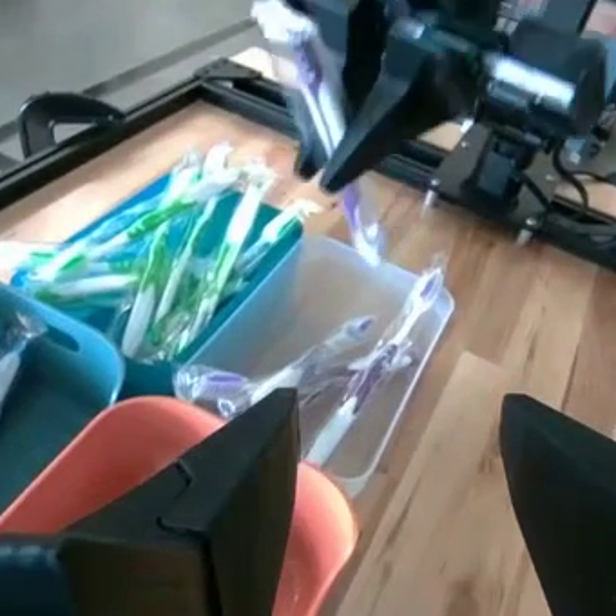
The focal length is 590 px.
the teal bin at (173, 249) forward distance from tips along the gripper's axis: 33.1 cm.
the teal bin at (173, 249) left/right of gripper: Left.
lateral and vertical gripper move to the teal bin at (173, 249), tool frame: Left 14.1 cm, down 4.0 cm.
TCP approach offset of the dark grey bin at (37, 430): 22.4 cm.
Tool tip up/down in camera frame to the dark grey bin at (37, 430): Down.
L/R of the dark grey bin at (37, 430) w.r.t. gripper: Left.
